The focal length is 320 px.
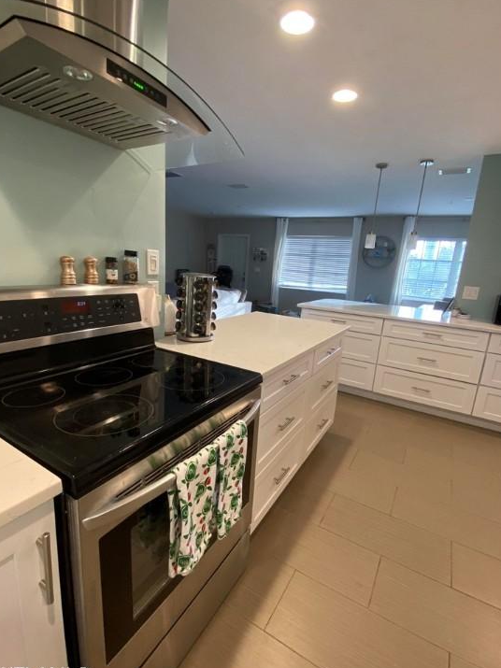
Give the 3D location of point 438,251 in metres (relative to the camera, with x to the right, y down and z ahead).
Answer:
(3.50, -1.53, 6.13)

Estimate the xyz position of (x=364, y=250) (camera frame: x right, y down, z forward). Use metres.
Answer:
(2.30, -1.69, 6.67)

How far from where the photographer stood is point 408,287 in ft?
21.1

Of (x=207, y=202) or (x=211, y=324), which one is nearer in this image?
(x=211, y=324)

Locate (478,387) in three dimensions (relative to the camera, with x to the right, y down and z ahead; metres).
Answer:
(1.91, 0.45, 2.77)

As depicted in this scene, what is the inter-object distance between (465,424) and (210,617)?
107 inches

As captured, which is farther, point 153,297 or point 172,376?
point 153,297

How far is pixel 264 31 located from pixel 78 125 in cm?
105

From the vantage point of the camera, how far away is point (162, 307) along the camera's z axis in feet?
5.07

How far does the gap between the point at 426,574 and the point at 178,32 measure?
2.77 meters

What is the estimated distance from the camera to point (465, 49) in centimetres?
156

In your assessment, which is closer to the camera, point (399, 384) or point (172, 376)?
point (172, 376)

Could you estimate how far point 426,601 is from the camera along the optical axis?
1.34 meters

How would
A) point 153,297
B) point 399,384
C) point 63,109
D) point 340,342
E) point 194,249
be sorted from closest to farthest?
point 63,109 → point 153,297 → point 340,342 → point 399,384 → point 194,249

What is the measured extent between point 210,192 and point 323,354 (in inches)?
165

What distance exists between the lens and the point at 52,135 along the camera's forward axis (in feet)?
3.48

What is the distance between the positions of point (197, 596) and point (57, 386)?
2.69ft

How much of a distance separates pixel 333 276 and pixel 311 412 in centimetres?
589

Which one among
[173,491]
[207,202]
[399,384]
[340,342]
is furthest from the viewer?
[207,202]

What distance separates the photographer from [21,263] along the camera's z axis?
1034 mm

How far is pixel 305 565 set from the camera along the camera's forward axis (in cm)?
145

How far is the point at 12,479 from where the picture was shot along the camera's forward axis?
0.55m

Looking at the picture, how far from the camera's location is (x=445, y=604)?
1333 millimetres
